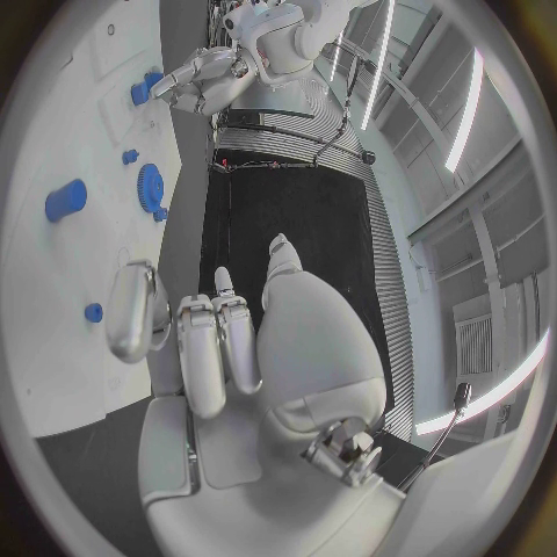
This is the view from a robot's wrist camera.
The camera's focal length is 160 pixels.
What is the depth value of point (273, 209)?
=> 101.0 cm
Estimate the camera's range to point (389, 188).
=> 163.2 cm
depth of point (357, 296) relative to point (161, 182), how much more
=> 91.5 cm
